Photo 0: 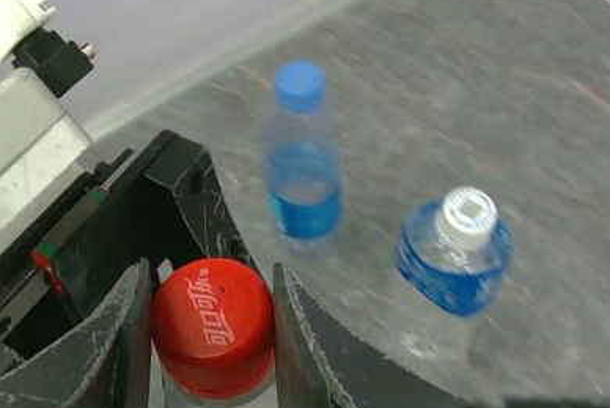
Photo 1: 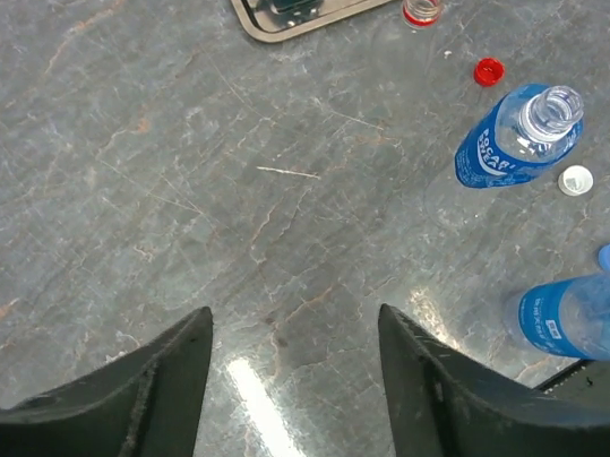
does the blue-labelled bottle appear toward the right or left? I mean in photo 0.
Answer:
Right
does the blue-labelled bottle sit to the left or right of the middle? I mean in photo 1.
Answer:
Right
